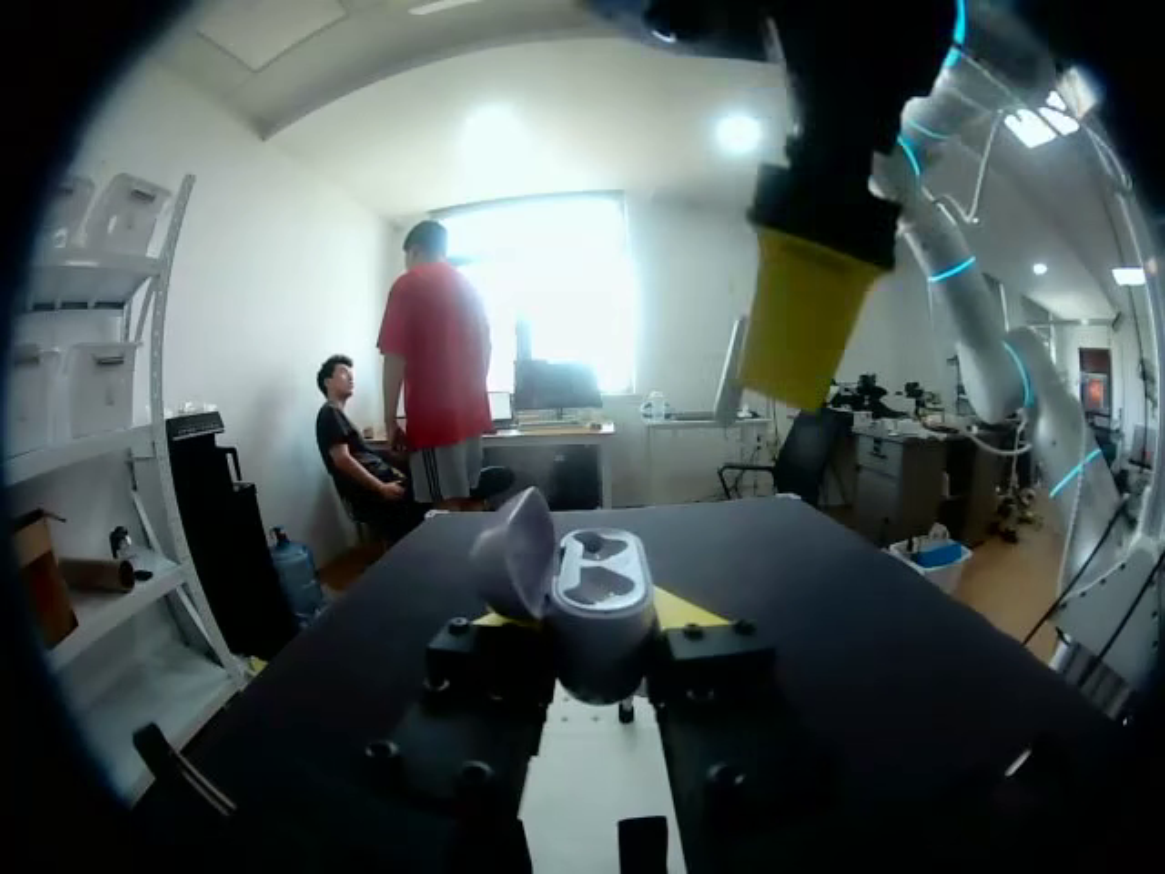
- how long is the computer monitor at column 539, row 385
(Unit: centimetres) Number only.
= 53.5
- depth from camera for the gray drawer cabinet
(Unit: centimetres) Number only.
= 129.7
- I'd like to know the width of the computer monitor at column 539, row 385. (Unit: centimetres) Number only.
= 29.6
